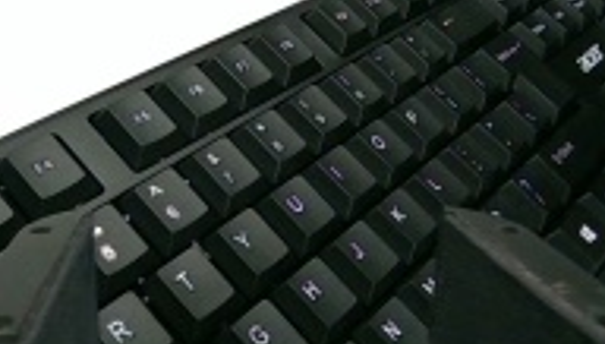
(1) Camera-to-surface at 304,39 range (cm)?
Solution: Approximately 21.5cm.
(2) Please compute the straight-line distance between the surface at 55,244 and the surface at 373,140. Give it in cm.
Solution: Approximately 12.4cm.
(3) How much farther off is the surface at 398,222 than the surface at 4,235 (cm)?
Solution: Approximately 4.8cm.
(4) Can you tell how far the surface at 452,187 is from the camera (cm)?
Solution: Approximately 19.9cm.
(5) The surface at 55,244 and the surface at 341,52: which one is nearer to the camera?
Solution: The surface at 55,244.
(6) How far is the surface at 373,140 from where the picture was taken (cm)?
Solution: Approximately 19.8cm.
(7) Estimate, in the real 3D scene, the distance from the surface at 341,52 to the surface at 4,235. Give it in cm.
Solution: Approximately 12.2cm.
